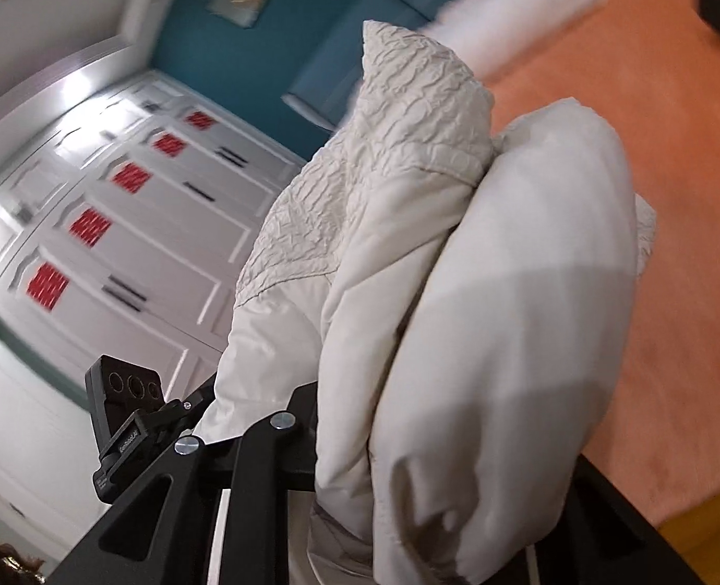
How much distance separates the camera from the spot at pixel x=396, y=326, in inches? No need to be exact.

Looks like 3 in.

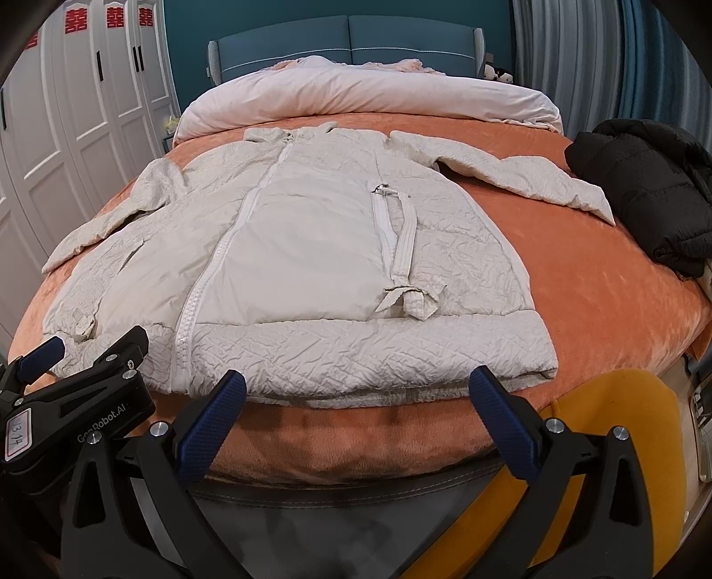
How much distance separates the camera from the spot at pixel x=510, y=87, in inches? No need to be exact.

Looks like 30 in.

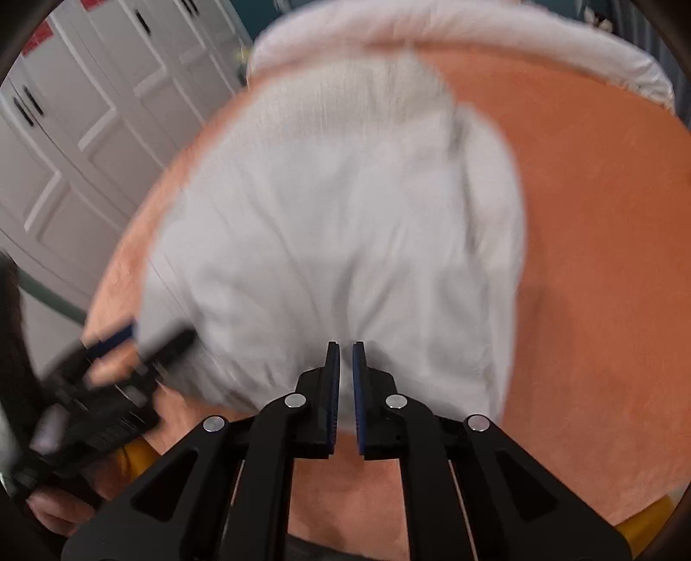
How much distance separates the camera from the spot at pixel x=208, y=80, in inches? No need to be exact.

Looks like 41 in.

